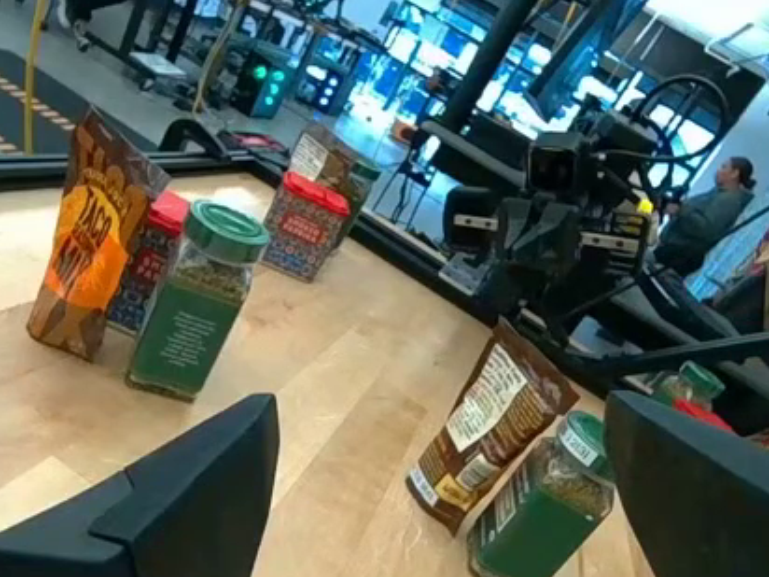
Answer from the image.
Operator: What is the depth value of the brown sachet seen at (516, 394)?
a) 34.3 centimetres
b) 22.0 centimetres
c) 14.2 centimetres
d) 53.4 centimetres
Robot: a
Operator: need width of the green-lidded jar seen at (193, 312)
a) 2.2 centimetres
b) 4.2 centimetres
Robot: b
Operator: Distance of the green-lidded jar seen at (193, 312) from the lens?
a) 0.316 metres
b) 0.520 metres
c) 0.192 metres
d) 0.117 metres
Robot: a
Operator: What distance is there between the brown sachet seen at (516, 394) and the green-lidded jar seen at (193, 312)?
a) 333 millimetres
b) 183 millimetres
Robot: b
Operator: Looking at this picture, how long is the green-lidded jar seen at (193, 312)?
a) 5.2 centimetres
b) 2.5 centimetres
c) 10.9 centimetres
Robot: c
